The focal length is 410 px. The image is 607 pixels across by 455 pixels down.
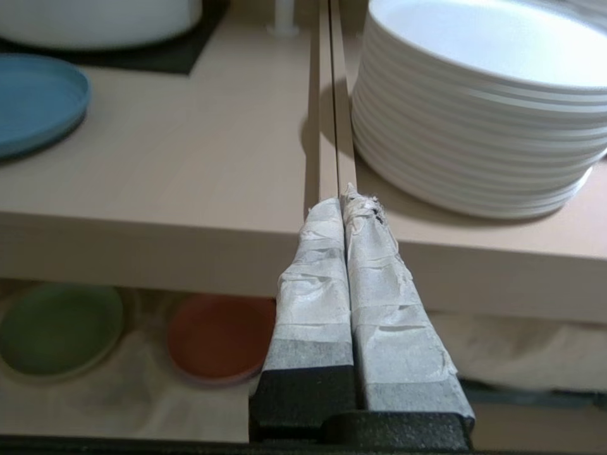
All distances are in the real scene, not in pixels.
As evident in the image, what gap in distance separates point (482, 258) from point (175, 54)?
436mm

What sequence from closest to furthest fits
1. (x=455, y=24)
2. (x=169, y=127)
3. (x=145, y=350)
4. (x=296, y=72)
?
(x=455, y=24) < (x=169, y=127) < (x=296, y=72) < (x=145, y=350)

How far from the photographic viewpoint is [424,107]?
29.0cm

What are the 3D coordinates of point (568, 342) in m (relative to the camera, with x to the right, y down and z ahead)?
(0.378, 0.165, 0.569)

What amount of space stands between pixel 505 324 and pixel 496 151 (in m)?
0.350

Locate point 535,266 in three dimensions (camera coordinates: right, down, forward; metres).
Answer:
(0.188, 0.032, 0.324)

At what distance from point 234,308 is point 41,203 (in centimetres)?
44.9

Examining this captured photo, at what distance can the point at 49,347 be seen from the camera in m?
0.667

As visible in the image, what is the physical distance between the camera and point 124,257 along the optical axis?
13.11 inches

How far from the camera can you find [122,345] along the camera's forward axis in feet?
2.212

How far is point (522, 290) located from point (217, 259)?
0.850ft

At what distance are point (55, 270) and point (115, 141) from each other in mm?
125

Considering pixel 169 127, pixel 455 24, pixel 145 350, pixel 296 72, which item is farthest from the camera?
pixel 145 350

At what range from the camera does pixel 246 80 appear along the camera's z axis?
1.591 feet

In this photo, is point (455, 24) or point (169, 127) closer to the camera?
point (455, 24)

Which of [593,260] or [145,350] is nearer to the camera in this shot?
[593,260]

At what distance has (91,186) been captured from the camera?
330mm

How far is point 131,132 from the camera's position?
0.391m

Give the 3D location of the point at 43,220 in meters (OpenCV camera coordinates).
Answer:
(-0.197, -0.006, 0.309)

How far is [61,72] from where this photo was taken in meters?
0.431

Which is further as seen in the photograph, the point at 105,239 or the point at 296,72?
the point at 296,72

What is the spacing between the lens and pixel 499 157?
0.941ft

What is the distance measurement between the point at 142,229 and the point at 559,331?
1.817ft
